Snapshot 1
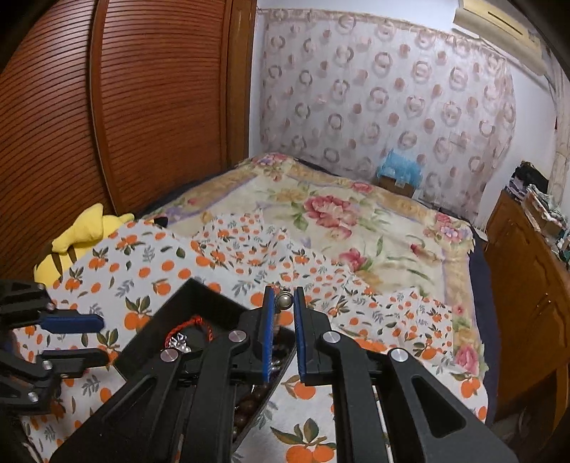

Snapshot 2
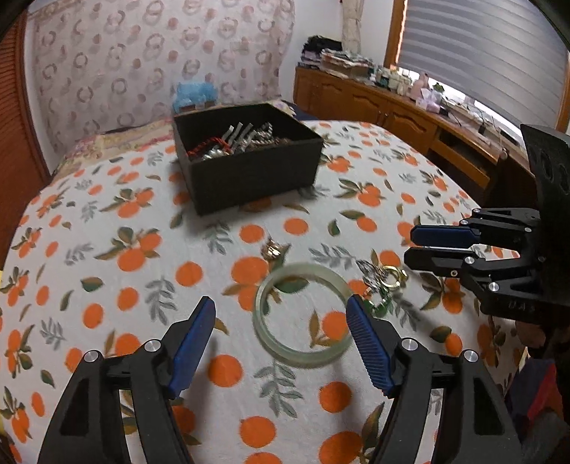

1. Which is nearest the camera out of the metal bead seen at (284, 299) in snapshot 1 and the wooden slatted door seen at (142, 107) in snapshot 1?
metal bead
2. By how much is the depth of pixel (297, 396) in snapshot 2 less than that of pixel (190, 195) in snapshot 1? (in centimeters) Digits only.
76.2
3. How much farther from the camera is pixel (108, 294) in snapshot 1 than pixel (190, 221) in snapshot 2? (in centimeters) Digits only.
4.8
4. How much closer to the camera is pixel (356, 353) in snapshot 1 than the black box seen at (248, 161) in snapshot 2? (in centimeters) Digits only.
11.3
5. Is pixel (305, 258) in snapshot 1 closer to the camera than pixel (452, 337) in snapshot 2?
No
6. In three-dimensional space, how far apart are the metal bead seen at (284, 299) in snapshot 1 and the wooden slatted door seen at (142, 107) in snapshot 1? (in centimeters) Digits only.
95.7
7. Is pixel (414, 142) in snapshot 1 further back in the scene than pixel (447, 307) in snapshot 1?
Yes
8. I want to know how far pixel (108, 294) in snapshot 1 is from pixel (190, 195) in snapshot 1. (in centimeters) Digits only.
70.0
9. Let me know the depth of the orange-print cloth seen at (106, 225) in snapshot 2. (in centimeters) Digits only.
17.8
